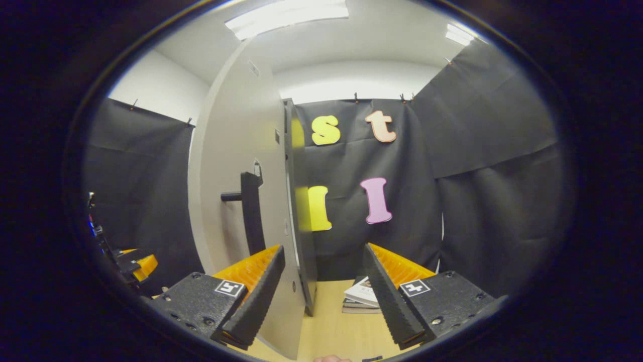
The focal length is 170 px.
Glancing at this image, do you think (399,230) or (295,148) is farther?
(399,230)

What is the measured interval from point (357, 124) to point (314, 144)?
0.335m

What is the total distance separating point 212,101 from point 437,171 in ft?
3.387

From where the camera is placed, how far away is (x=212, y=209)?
11.8cm

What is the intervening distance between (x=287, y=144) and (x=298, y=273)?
0.464m

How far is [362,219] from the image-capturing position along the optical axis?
2.990ft

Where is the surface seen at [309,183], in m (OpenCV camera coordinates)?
(-0.084, -0.007, 0.993)

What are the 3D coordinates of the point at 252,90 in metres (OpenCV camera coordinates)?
(-0.122, -0.187, 0.218)

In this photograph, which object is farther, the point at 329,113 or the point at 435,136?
the point at 329,113

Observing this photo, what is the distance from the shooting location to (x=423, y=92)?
728 millimetres

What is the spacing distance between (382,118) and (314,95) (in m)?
0.572

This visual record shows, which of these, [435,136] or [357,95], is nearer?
[435,136]

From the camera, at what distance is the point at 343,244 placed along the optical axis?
2.988ft

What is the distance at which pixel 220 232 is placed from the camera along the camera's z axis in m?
0.123

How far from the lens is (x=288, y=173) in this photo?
47.0cm

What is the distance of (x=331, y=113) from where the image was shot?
103.6 centimetres

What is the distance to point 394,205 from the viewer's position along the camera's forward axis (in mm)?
882

